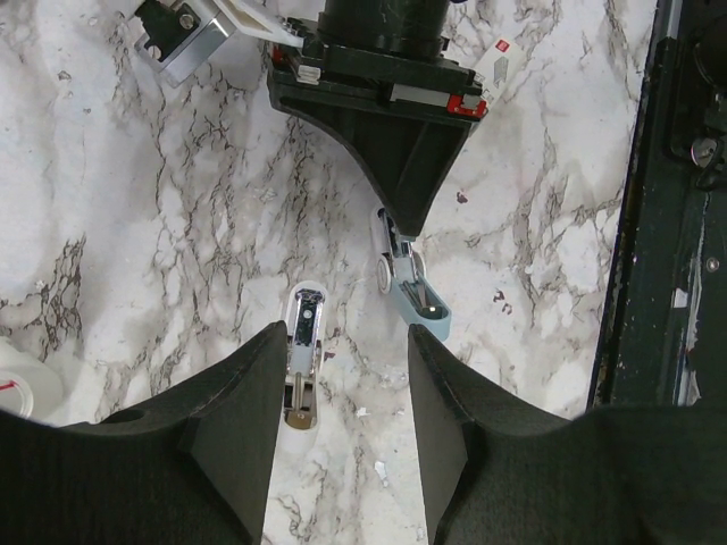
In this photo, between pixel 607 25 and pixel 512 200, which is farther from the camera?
pixel 607 25

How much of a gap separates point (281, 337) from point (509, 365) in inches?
9.57

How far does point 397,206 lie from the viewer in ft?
0.859

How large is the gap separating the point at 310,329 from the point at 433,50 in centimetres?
17.6

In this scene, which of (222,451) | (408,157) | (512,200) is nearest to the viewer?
(222,451)

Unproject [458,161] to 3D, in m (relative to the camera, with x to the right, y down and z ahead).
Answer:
(0.069, -0.088, 0.337)

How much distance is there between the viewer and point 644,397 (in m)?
0.360

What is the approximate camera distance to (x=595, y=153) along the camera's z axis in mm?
367

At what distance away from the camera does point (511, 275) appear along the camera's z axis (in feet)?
1.118

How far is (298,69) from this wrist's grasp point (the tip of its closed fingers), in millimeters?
108

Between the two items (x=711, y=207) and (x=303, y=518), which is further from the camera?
(x=711, y=207)

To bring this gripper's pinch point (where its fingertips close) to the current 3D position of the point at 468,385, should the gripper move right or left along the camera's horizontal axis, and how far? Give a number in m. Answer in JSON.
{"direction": "right", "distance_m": 0.028}

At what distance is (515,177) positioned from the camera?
34.8 centimetres

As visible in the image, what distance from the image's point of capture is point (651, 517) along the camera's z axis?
30 millimetres

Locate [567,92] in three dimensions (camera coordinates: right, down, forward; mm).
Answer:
(166, -154, 365)

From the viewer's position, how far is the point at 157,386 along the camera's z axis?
0.278 metres

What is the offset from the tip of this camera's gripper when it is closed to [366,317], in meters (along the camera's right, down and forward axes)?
(0.006, 0.009, 0.163)

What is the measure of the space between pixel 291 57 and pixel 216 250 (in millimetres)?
142

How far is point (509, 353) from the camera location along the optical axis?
0.335 meters

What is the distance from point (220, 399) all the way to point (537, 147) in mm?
341

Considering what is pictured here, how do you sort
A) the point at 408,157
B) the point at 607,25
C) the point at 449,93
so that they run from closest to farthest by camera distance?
1. the point at 449,93
2. the point at 408,157
3. the point at 607,25

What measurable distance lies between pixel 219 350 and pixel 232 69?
0.190 metres

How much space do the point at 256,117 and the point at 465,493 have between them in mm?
292

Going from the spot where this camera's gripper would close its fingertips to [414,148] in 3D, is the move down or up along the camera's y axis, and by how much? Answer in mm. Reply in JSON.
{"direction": "up", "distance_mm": 88}

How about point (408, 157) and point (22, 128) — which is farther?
point (22, 128)

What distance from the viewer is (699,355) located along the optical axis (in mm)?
372

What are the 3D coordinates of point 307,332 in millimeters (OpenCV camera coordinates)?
(-39, 35, 288)
